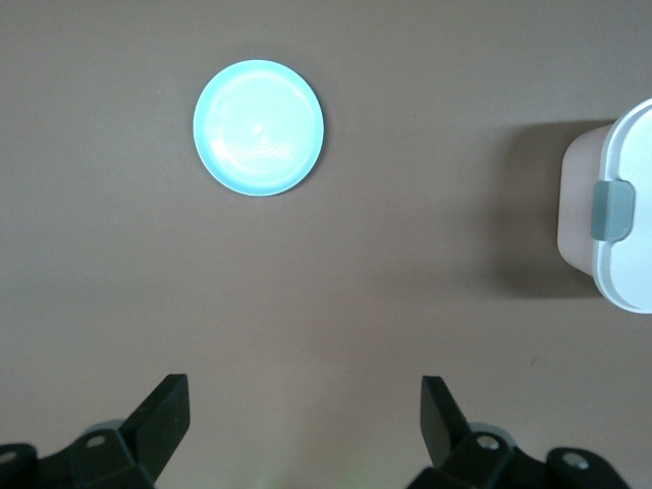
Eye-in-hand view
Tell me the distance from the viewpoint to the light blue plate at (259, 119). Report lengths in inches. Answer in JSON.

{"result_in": 22}

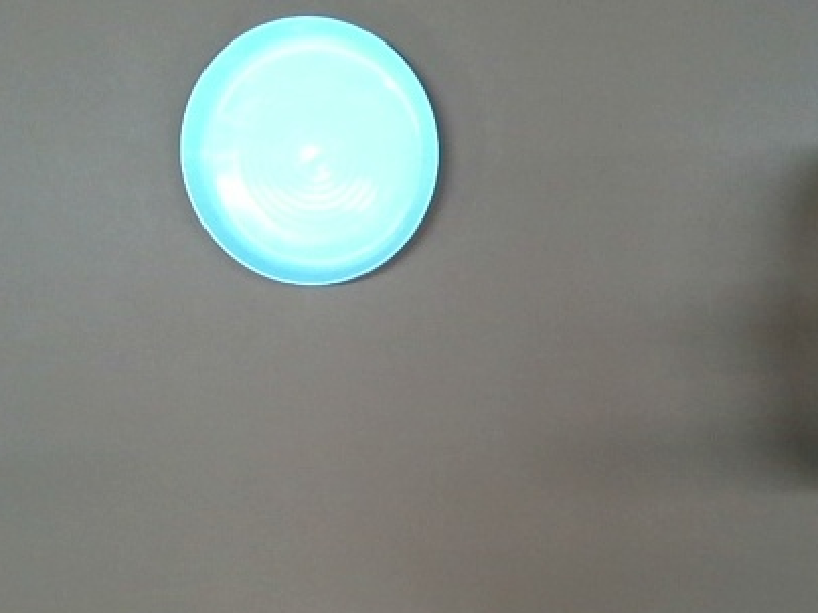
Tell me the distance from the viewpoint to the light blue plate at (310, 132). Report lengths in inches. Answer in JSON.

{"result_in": 22}

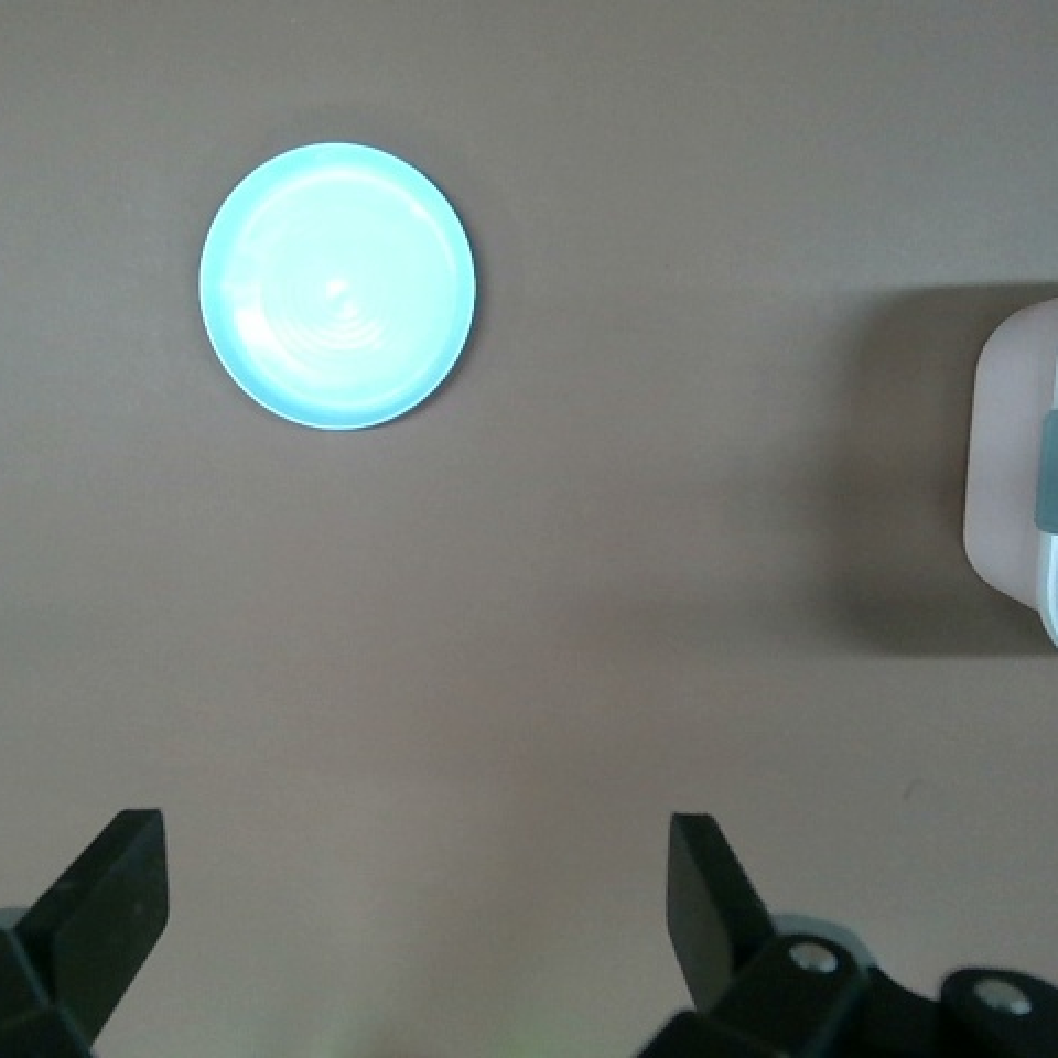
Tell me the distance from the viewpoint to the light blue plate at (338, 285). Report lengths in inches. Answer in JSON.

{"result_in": 23}

